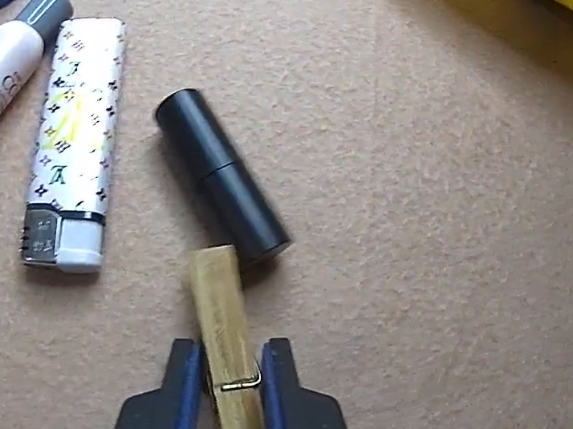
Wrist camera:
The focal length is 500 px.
> If a laser dot intended for the brass spring fell on the patterned white lighter, would the dot be off to the left or right of where it should be?
left
> Which way should a virtual pan shift the view, right or left, so that the patterned white lighter drifts toward the centre?
left
> If this photo were mirrored left-to-right, would the grey cap at column 46, row 12 then appear to the right of the black cylindrical tube?
yes
> Horizontally in the camera view, the space between the brass spring and the grey cap at column 46, row 12 lies on which side of the brass spring, right or left?
left
